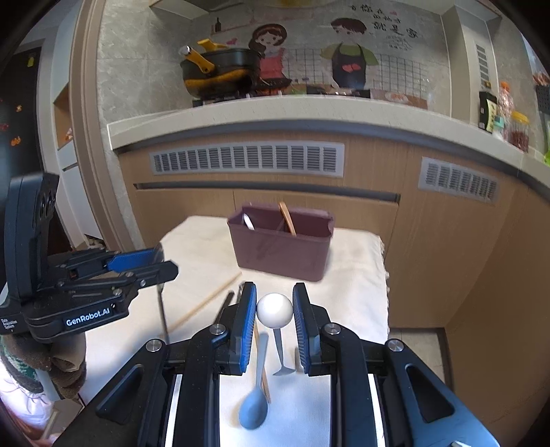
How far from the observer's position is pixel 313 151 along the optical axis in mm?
459

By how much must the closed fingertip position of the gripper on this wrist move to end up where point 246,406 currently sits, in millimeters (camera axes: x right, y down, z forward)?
(-36, 181, 70)

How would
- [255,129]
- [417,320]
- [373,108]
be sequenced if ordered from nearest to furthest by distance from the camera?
[373,108]
[255,129]
[417,320]

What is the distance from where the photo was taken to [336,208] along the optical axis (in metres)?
0.515

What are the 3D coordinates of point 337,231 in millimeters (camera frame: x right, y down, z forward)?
(161, -6, 523)

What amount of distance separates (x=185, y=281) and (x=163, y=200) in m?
0.398

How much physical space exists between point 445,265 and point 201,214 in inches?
31.33

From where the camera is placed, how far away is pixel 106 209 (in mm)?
619

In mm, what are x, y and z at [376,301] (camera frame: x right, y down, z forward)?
(182, 119, 329)

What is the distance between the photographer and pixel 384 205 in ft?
1.547

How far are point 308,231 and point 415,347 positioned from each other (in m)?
0.787

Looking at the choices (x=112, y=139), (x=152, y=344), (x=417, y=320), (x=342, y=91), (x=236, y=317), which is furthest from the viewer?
(x=342, y=91)

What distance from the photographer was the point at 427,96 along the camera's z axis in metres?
0.644

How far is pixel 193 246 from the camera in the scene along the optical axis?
1.651 ft

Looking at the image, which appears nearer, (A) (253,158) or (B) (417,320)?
(A) (253,158)

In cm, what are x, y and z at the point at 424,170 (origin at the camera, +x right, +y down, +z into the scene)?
(35.8, -14.9, 39.3)

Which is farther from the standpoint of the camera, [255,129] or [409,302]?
[409,302]

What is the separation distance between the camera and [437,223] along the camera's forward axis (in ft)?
1.453

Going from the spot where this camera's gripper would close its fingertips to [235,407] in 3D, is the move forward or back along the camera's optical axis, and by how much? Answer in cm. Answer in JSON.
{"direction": "forward", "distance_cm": 7.0}

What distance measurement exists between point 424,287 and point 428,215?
26.9 cm

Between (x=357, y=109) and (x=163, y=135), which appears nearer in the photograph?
(x=357, y=109)

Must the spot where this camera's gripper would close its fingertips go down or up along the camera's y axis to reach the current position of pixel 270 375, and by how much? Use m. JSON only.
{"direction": "down", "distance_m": 0.156}

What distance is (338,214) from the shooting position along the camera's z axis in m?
0.521

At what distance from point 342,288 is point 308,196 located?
253 mm

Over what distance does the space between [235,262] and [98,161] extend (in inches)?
25.34

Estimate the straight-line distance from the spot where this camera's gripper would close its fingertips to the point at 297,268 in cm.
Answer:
25.8

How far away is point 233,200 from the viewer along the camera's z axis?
59.1 cm
